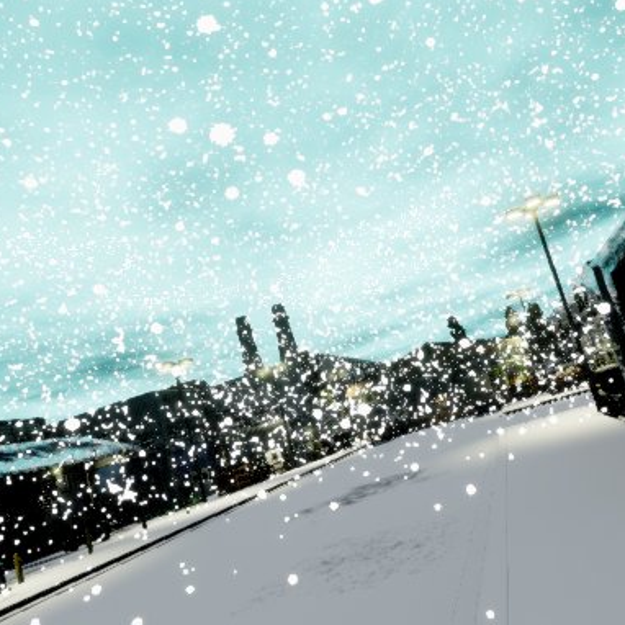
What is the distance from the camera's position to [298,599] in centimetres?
906

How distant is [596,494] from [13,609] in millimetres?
17689

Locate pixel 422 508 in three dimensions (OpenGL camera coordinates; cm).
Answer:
(306, -533, -1368)

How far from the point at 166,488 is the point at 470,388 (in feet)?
96.1

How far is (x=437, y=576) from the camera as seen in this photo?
787cm

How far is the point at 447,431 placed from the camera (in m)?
43.0

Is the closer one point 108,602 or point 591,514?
point 591,514

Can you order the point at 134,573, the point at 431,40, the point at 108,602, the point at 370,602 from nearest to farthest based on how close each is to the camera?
1. the point at 431,40
2. the point at 370,602
3. the point at 108,602
4. the point at 134,573

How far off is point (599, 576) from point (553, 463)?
8059mm

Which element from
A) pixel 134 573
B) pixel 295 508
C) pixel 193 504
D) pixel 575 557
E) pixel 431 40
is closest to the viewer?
pixel 575 557

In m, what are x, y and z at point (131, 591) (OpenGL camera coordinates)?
(-4.82, -7.67, -14.75)

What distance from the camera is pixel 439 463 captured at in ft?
73.1

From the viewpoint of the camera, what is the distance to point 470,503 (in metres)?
12.4

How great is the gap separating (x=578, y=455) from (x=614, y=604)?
30.0 feet

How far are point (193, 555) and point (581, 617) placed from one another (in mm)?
15507

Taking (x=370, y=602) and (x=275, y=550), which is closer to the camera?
(x=370, y=602)

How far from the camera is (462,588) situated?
6.86 metres

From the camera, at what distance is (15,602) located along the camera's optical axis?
1738cm

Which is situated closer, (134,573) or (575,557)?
(575,557)

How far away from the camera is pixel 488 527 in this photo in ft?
28.4

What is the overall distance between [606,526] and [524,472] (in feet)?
20.4

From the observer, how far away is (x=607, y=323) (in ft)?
47.2

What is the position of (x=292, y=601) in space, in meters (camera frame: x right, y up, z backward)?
(-0.31, -5.09, -9.08)
